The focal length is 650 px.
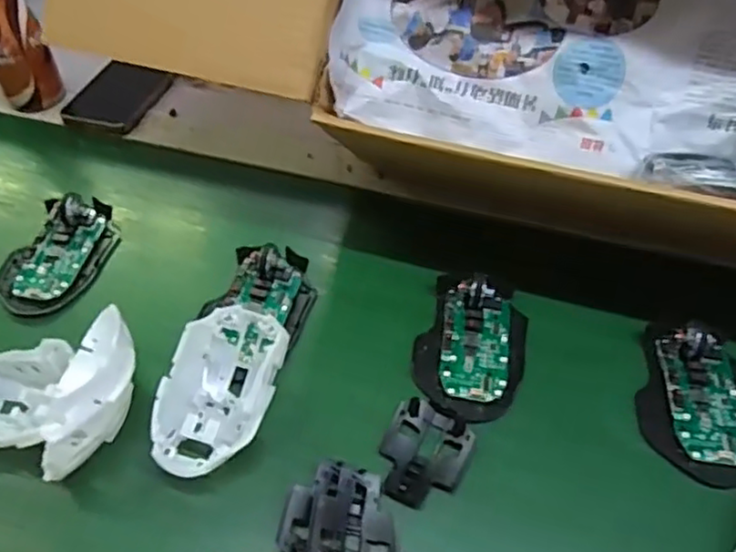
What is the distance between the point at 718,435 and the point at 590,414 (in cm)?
7.5

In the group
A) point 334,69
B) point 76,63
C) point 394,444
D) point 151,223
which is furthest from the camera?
point 76,63

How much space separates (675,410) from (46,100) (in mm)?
610

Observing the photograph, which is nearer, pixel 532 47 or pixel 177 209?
pixel 532 47

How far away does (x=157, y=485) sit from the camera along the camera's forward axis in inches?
16.17

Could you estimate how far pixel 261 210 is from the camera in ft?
1.93

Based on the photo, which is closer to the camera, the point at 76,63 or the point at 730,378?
the point at 730,378

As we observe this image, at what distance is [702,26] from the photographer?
451mm

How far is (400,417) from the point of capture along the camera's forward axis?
42.2 cm

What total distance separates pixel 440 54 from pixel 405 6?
0.04 meters

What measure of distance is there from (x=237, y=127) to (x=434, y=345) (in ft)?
1.00

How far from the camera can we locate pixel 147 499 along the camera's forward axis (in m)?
0.41

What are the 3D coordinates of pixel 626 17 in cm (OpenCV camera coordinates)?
(17.6, -17.7, 45.4)

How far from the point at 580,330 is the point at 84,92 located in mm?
517

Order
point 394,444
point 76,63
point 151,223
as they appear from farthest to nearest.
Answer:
point 76,63 > point 151,223 > point 394,444

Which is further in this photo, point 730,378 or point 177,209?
point 177,209

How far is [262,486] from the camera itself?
42.2cm

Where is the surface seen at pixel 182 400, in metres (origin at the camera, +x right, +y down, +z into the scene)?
(-0.118, 0.079, 0.409)

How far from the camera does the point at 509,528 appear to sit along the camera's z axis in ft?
1.42

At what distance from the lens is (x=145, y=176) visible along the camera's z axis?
0.61m

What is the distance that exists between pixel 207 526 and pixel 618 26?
432 millimetres

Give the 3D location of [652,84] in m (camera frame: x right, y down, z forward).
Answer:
(0.197, -0.133, 0.461)

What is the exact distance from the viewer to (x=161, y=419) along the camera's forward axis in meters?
0.39
